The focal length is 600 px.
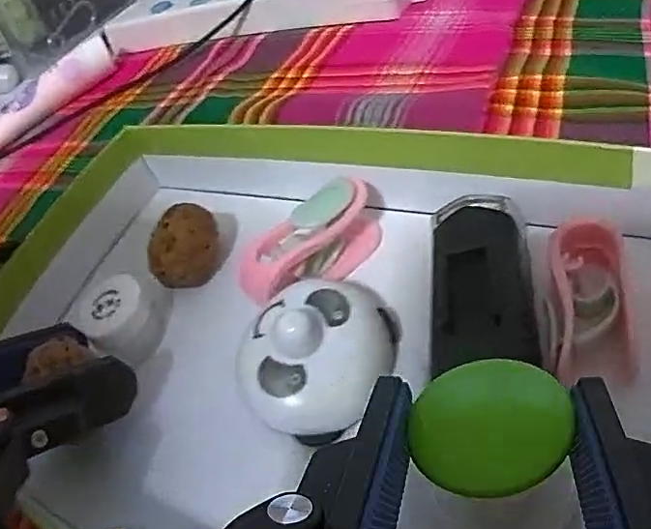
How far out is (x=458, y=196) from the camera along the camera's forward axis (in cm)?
18.6

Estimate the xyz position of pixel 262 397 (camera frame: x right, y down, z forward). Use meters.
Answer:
(-0.017, 0.034, 0.152)

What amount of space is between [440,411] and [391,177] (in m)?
0.100

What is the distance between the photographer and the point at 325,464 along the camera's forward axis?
95mm

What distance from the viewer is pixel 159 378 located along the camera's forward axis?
0.622 feet

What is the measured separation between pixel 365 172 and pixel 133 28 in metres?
0.309

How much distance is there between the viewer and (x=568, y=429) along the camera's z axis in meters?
0.101

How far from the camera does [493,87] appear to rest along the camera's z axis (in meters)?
0.244

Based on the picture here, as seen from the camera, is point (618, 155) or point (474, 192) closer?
point (618, 155)

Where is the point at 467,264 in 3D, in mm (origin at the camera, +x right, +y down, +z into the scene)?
(37, 0, 151)

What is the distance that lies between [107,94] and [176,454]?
294 millimetres

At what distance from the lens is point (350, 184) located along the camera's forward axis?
0.186 metres

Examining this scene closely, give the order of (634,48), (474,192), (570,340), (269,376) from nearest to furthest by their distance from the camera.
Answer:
(570,340) → (269,376) → (474,192) → (634,48)

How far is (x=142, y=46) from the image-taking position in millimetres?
423

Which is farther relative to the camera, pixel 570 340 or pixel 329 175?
pixel 329 175

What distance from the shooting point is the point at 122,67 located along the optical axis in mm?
417

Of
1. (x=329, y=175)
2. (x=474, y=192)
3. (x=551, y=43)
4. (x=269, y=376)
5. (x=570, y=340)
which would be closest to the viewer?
(x=570, y=340)

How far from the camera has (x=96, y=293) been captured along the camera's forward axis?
0.201m

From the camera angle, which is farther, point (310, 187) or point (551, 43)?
point (551, 43)

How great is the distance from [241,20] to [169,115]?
0.095 m

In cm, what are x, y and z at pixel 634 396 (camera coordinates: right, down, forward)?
(7.6, 3.4, 13.2)

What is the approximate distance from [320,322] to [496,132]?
0.117 m

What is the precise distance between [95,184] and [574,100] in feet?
0.659
